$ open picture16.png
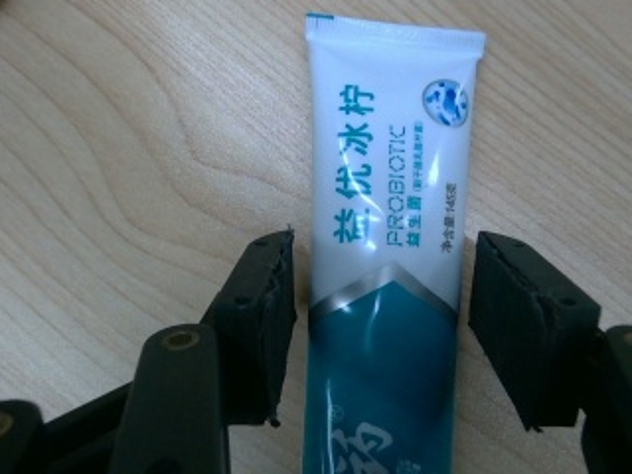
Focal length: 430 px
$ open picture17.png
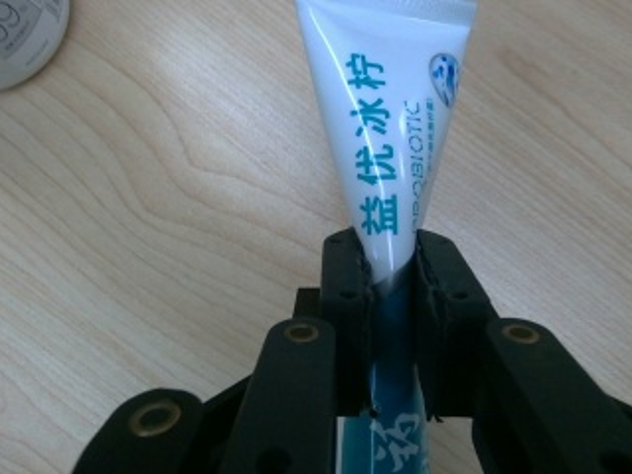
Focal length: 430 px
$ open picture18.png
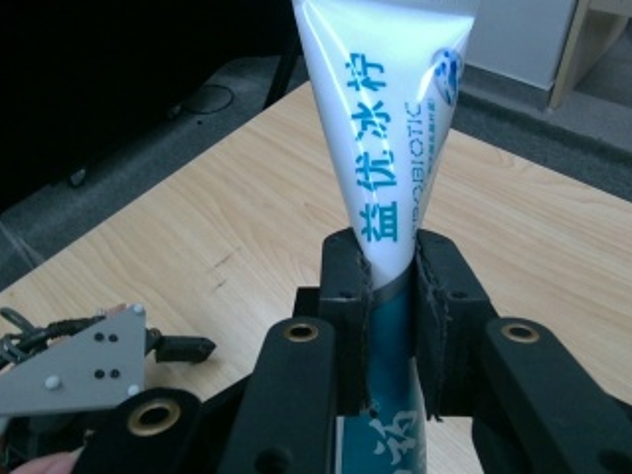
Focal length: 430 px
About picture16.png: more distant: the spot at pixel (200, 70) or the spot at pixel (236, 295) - the spot at pixel (200, 70)
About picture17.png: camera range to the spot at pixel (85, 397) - 0.168 meters
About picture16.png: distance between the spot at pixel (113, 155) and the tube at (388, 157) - 0.076 meters
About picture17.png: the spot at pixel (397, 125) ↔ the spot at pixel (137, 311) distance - 0.129 meters
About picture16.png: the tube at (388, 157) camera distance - 0.098 meters
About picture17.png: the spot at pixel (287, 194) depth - 0.166 meters
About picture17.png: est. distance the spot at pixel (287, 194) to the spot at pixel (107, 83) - 0.085 meters
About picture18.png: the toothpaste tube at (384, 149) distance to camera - 0.085 meters
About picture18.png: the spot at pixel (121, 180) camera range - 1.489 meters
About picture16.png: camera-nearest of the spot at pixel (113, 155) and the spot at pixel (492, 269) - the spot at pixel (492, 269)
